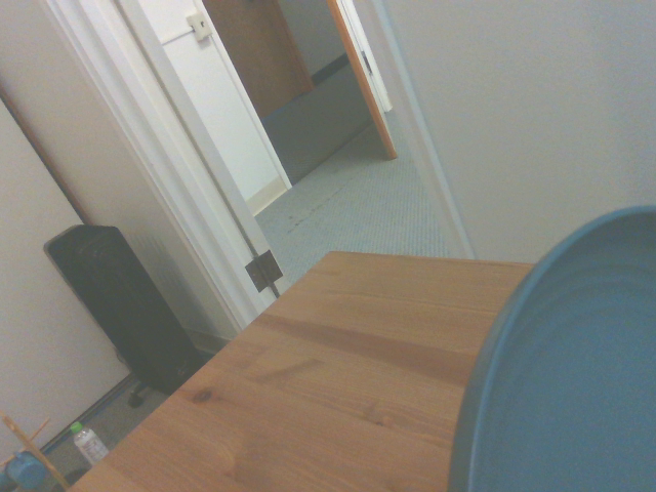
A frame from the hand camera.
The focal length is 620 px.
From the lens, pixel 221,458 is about 0.55 m away.
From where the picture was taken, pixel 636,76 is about 0.78 m away.
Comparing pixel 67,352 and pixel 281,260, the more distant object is pixel 281,260.
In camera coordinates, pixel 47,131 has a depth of 2.26 m.
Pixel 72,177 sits 2.38 m from the camera.
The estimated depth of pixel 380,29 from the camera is 1.00 m.
